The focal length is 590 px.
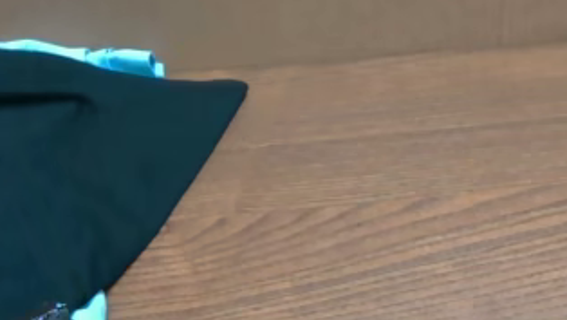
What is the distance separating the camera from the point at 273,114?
52.5 cm

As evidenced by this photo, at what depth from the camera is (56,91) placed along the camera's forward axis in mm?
543

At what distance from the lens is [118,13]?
23.25 inches

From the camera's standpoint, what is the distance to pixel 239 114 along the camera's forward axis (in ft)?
1.746

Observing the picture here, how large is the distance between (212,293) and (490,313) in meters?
0.156

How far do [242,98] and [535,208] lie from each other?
11.25 inches

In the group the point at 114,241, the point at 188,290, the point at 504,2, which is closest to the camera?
the point at 188,290

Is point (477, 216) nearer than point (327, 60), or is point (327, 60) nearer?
point (477, 216)

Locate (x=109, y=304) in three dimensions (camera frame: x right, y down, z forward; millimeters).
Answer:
(-97, 81, 351)

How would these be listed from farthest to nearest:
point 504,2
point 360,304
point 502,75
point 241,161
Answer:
point 504,2 → point 502,75 → point 241,161 → point 360,304

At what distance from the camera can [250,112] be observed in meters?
0.533

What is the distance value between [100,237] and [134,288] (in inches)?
1.78

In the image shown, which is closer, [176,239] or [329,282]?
[329,282]

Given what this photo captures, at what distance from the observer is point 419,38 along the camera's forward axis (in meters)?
0.605

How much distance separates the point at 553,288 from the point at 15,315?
0.285m

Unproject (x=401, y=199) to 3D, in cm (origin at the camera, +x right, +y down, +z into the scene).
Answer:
(8.2, 2.7, 39.9)

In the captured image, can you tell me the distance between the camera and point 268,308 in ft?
1.088

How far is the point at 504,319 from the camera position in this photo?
0.303 meters

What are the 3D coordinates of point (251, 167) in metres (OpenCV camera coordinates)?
(-0.022, 0.005, 0.456)

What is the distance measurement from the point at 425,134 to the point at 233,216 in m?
0.170

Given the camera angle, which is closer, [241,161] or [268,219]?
[268,219]

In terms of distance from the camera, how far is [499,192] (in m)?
0.394

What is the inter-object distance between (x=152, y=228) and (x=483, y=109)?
0.288 m
